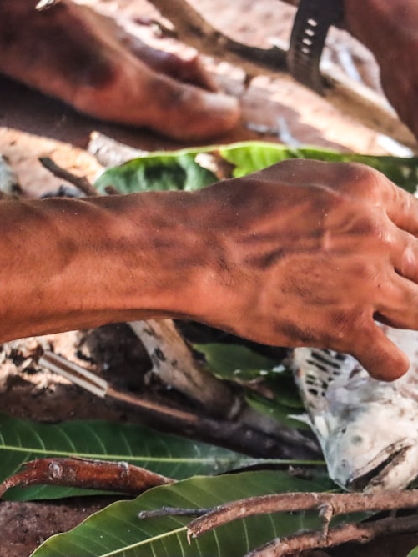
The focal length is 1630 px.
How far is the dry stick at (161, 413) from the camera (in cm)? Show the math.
Edges: (38, 360), (319, 459)
Actual span ~ 14.9 cm
Span in pixels = sqrt((319 - 38)**2 + (459 - 360)**2) = 298 px
Depth = focal length * actual span / span in pixels = 1630 * 14.9 / 298 = 81.5 cm
